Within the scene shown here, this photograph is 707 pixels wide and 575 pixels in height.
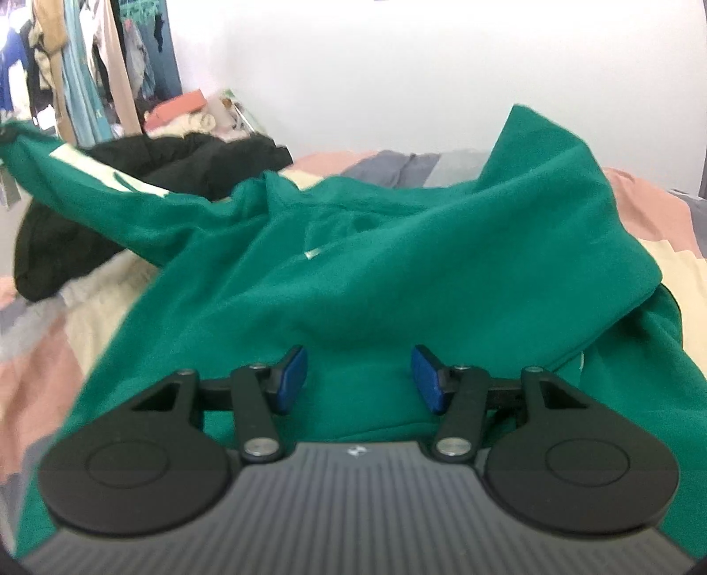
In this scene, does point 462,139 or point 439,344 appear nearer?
point 439,344

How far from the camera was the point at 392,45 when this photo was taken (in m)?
1.230

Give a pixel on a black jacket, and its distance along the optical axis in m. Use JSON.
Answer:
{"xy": [176, 176], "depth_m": 0.527}

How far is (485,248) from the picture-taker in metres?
0.156

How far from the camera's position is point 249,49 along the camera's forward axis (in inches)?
56.12

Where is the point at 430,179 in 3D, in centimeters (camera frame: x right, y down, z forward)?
(10.7, -13.6, 46.8)

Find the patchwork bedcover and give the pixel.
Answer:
(653, 208)

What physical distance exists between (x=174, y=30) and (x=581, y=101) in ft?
7.705

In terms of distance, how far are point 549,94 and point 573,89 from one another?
0.126 metres

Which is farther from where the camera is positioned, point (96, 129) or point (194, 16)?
point (194, 16)

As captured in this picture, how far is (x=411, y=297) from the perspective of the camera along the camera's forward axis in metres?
0.153

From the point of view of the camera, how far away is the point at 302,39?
1325mm

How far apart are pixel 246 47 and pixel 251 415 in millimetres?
1943

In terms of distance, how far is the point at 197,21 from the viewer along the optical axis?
136.5 centimetres

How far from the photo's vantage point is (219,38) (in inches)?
55.84

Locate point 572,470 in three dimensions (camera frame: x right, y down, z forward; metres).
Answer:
(0.039, 0.037, 0.042)

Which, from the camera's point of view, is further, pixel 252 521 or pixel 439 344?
pixel 439 344

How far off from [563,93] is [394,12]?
0.825 meters

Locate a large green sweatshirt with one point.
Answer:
[398, 274]

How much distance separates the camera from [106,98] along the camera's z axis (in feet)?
3.514
